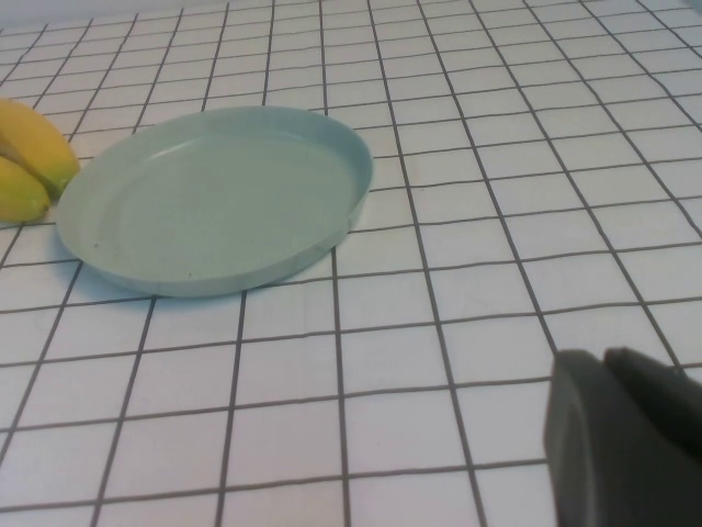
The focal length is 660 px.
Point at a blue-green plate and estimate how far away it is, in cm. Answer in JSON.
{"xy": [214, 198], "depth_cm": 44.3}
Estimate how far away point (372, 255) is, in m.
0.389
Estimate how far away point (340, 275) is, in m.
0.377
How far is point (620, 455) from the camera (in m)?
0.081
